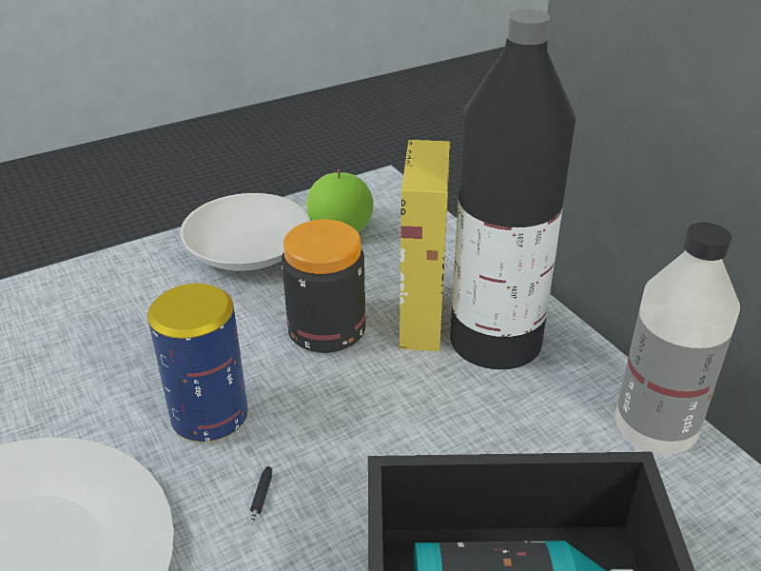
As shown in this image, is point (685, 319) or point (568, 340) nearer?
point (685, 319)

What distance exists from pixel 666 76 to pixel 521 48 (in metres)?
0.408

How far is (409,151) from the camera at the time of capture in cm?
73.7

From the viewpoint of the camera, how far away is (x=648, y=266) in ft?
3.523

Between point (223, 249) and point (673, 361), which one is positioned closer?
point (673, 361)

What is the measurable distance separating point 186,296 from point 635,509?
372mm

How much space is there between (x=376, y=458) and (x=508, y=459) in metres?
0.092

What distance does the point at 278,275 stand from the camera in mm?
884

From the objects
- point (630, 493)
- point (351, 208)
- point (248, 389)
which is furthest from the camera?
point (351, 208)

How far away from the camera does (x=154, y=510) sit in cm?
62.5

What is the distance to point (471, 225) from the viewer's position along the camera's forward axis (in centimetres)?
69.1

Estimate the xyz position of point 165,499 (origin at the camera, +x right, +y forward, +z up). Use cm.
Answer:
(-16.3, 63.2, -16.1)

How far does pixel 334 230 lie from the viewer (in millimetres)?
756

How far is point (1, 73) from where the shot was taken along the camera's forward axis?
2.458 metres

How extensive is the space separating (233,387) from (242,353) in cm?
11.1

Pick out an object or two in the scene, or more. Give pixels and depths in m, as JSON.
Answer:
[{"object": "can", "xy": [199, 361], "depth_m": 0.639}, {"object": "jar", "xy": [323, 285], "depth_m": 0.730}]

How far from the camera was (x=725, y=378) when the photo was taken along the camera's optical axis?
1017 millimetres

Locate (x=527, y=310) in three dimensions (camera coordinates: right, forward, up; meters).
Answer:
(0.128, 0.729, -0.022)
